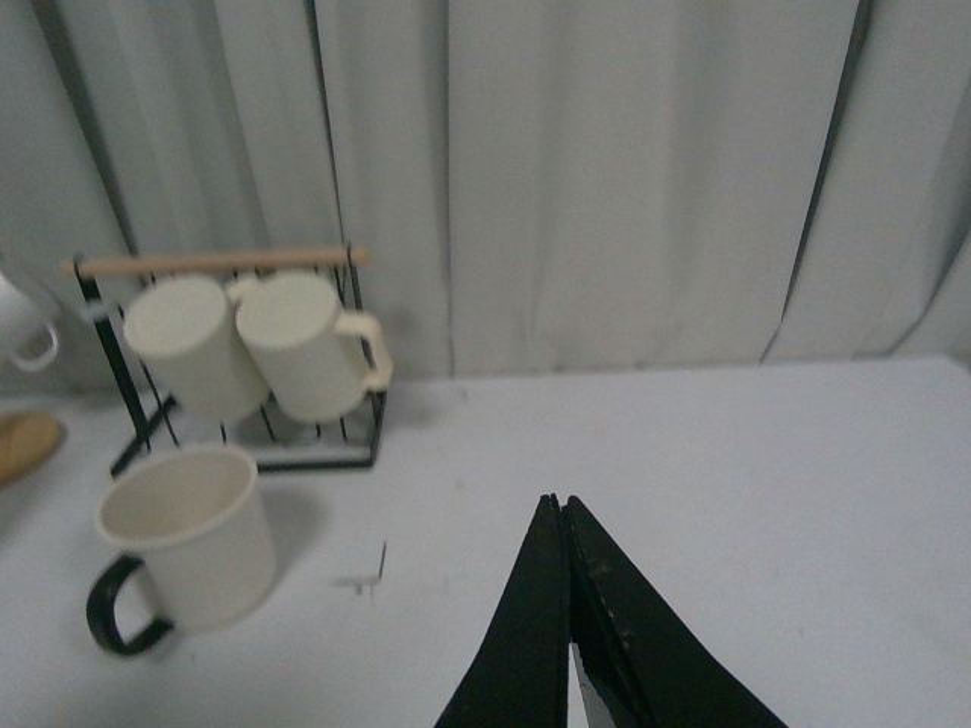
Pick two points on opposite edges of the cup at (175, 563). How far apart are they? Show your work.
True span ≈ 11.5 cm
Edges: (152, 456), (190, 631)
Apparent span = sqrt((190 - 152)^2 + (631 - 456)^2) = 179 px
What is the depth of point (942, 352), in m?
0.672
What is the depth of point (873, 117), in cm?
49.3
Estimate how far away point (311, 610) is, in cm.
40.1
